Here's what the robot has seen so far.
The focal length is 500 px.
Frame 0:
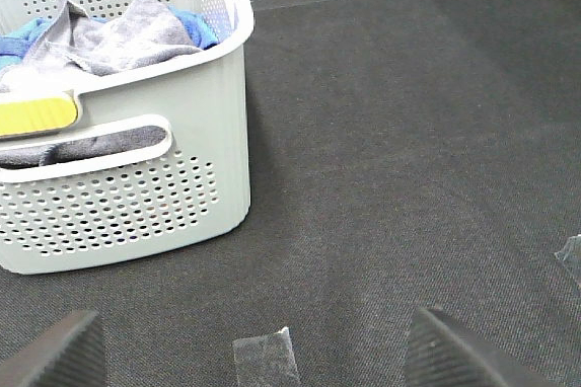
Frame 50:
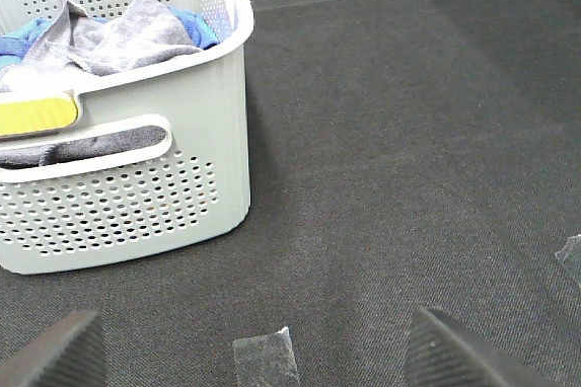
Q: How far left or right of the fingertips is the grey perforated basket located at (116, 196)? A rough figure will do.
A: left by 10 centimeters
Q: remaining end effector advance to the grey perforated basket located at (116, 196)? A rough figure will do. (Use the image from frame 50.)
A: 25 centimeters
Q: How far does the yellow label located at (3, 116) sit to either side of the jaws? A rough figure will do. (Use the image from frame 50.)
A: left by 14 centimeters
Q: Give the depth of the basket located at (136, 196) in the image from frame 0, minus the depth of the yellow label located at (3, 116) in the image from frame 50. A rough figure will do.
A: 9 centimeters
